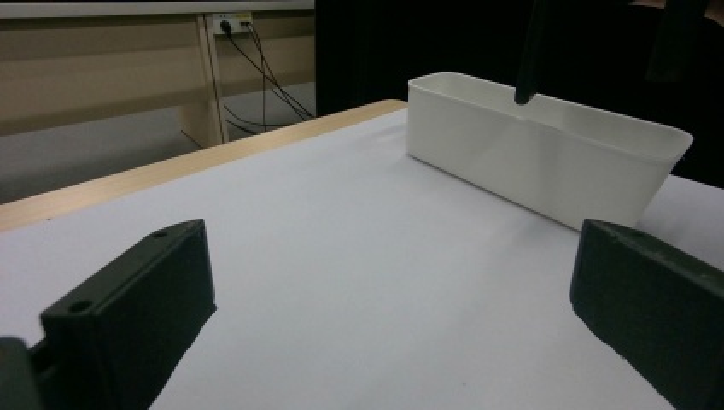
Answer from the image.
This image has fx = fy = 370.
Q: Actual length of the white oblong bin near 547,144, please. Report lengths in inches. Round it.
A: 10 inches
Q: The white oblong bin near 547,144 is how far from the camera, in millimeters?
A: 349 millimeters
